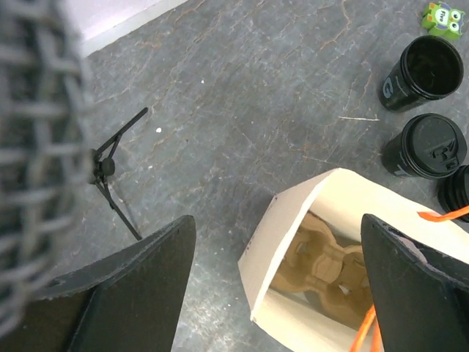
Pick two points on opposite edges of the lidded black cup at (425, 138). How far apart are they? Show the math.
Physical size ≈ 8.6 cm
Edges: (422, 177), (428, 112)
Size in the image = √((428 - 422)² + (177 - 112)²) = 65 px
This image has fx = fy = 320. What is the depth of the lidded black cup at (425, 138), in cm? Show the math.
Depth = focal length × physical size / size in the image = 320 × 8.6 / 65 = 42.3 cm
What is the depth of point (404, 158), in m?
0.421
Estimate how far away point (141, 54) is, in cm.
46.9
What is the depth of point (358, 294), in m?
0.424
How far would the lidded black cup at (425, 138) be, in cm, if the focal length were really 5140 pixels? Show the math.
Depth = focal length × physical size / size in the image = 5140 × 8.6 / 65 = 680.1 cm
